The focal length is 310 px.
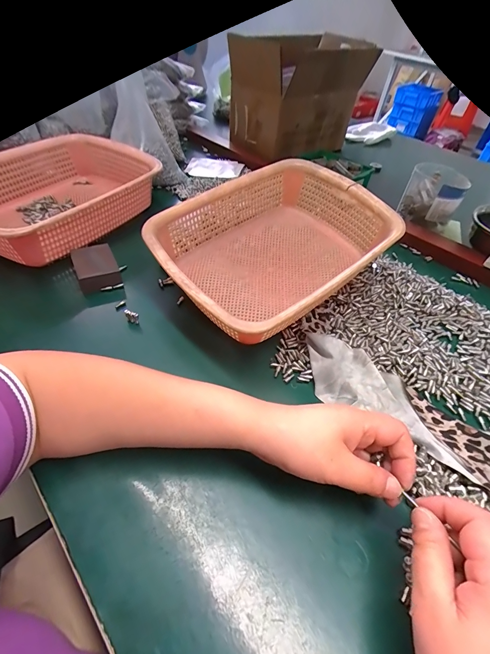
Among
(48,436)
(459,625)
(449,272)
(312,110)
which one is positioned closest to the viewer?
(459,625)

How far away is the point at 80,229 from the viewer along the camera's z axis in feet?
1.49

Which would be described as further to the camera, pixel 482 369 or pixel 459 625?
pixel 482 369

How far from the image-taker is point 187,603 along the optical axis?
0.696 feet

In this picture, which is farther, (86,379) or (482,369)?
(482,369)

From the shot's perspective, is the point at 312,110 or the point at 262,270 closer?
the point at 262,270

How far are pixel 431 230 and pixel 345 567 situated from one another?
57.8cm

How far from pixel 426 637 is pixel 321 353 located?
0.728 ft

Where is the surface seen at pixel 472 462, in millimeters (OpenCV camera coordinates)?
(213, 127, 294)

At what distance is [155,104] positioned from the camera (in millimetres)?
656

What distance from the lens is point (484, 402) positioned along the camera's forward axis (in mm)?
338

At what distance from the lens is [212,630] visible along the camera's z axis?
8.04 inches

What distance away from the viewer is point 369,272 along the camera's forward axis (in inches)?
17.72

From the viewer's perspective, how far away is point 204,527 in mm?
243

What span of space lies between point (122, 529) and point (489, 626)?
0.23 meters

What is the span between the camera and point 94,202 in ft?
1.36

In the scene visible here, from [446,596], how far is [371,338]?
0.830ft

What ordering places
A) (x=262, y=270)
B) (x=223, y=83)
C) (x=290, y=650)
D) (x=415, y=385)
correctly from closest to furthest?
(x=290, y=650) → (x=415, y=385) → (x=262, y=270) → (x=223, y=83)

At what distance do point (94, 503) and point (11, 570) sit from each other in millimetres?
271

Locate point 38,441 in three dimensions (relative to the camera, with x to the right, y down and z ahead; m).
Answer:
(-0.161, 0.089, 0.245)

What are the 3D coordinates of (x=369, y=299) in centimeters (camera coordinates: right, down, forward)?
(16.9, -3.7, 42.6)

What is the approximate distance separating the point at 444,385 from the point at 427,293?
149 millimetres

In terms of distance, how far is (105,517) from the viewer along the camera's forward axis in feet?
0.79
